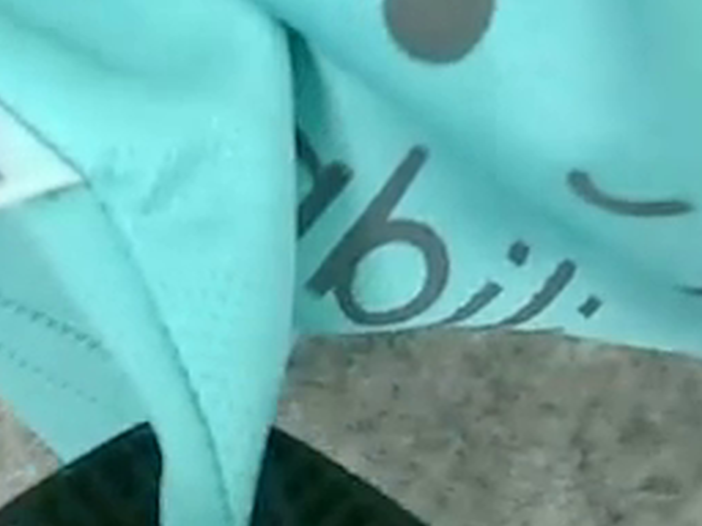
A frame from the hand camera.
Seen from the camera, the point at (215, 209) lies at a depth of 12.0 centimeters.
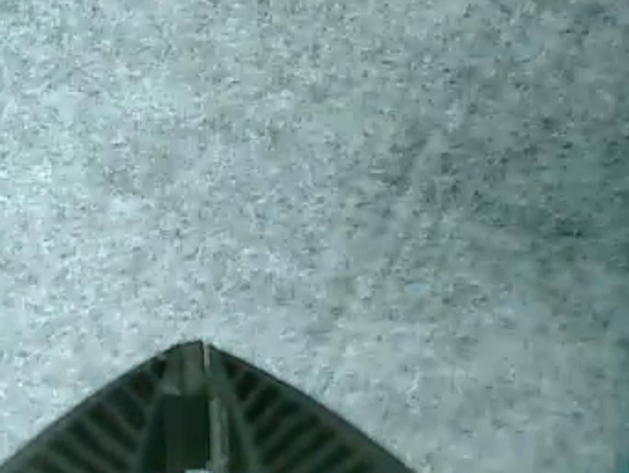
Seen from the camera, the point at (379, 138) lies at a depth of 20.9 centimeters.
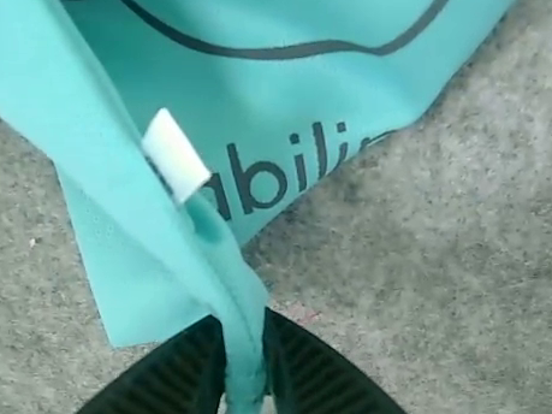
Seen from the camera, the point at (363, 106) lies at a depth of 14.0 centimeters.
